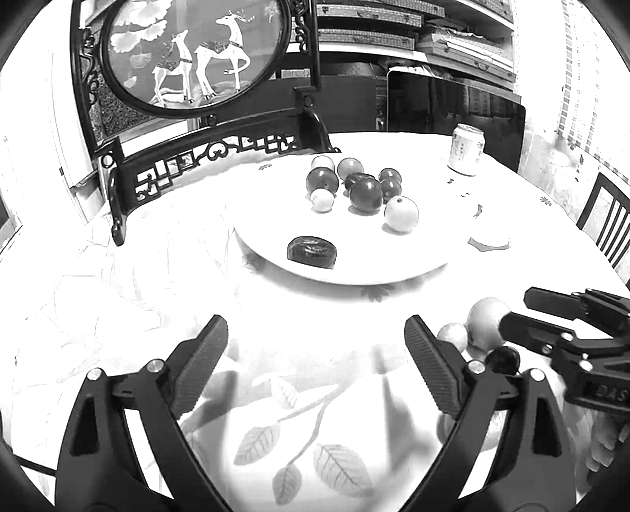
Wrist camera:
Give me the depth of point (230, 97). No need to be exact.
308 mm
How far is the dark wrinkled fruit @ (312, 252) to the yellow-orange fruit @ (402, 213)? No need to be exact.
100 mm
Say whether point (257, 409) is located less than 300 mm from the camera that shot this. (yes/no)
yes
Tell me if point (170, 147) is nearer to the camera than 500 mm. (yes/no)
yes
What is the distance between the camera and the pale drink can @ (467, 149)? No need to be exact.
348 mm
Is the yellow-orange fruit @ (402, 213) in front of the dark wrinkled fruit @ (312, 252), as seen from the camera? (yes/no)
no
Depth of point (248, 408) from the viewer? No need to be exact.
122 mm
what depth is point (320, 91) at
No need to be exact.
373 mm
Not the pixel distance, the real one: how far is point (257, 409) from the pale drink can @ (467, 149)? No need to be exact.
473 mm
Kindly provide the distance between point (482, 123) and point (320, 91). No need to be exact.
1466 mm
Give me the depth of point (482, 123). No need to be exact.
1166 mm
